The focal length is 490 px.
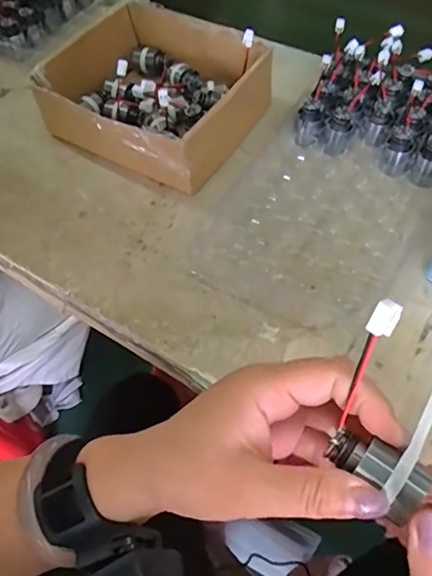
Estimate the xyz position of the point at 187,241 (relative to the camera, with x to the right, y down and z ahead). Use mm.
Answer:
(-28, -44, 471)

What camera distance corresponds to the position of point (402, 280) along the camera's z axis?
43.2cm

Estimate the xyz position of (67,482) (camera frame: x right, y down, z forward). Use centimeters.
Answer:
(-7.7, 10.0, 24.9)

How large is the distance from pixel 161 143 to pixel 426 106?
0.275m

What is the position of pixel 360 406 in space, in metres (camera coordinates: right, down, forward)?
(0.065, 0.053, 0.218)

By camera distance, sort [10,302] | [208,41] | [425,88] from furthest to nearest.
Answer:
[10,302]
[208,41]
[425,88]

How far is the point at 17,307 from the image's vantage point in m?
0.661

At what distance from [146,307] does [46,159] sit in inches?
9.27

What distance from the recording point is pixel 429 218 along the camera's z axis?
0.461 meters

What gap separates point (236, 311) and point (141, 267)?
102 mm

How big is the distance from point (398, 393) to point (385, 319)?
0.214 m

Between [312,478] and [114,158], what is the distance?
0.410m

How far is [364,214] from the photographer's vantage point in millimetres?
460

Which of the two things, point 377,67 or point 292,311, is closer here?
point 292,311

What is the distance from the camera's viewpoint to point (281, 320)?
1.393ft

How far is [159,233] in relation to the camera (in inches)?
18.98

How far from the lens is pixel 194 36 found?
572 mm

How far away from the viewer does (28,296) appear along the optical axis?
66.3cm

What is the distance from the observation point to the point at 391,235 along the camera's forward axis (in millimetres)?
449

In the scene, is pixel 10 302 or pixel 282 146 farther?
pixel 10 302

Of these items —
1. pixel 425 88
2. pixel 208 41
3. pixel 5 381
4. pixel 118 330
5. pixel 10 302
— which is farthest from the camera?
pixel 5 381

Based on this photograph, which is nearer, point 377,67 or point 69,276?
point 69,276

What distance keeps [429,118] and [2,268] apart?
460 mm
